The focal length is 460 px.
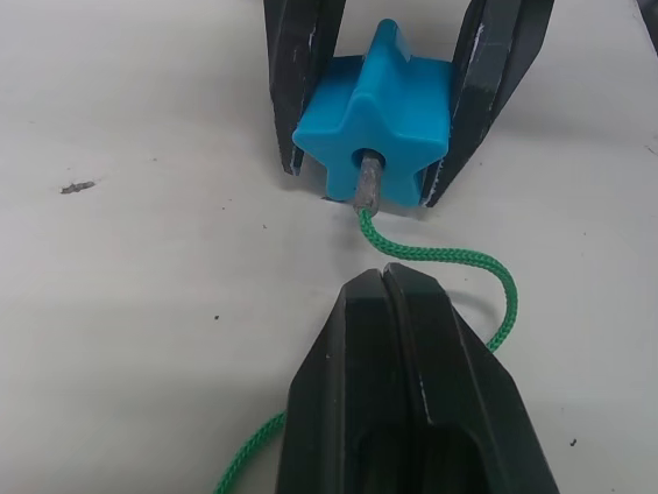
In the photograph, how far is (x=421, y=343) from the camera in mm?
65

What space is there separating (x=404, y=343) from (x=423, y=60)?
0.069 m

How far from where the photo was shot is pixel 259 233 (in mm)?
110

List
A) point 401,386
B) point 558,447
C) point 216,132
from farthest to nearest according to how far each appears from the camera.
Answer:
point 216,132
point 558,447
point 401,386

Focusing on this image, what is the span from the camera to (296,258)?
0.107 metres

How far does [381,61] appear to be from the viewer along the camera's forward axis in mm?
98

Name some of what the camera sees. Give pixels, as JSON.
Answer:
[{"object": "green lace", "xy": [443, 255]}]

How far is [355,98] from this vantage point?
9.3cm

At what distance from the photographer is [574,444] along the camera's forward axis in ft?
0.282

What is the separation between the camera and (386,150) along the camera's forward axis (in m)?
0.098

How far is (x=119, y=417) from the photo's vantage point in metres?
0.090

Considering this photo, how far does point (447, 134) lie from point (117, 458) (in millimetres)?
91

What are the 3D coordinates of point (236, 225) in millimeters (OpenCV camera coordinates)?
(-22, -5, 111)

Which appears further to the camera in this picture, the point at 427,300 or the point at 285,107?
the point at 285,107

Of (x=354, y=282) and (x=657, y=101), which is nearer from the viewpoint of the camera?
(x=354, y=282)

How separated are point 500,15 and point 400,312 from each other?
66mm

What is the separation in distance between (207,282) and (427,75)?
0.069 m

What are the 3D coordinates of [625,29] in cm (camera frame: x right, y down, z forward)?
(10.6, -7.8, 15.7)
